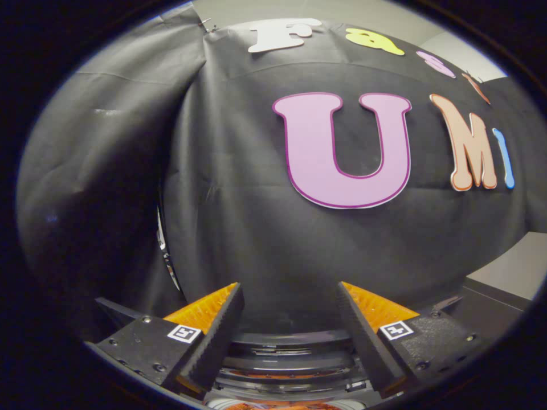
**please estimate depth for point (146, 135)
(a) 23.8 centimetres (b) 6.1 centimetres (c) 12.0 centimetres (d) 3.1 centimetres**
a

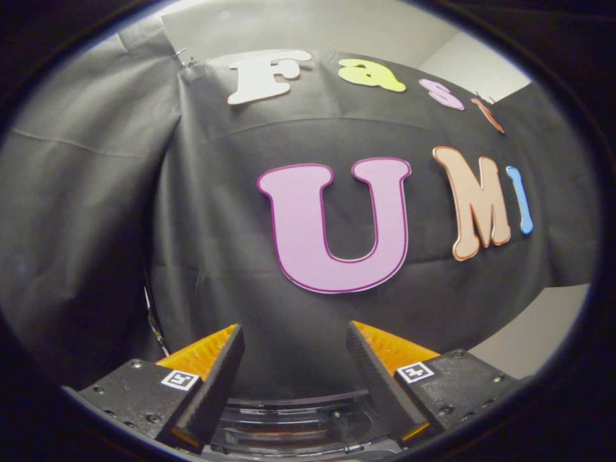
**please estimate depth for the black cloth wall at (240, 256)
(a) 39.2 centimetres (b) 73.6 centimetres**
a

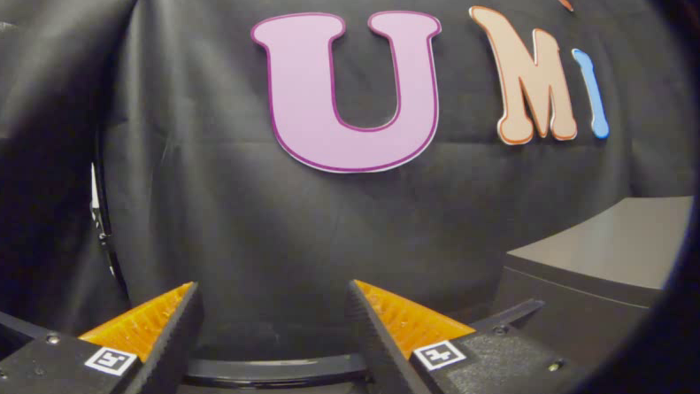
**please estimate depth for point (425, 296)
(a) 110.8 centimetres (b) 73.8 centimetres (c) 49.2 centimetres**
c

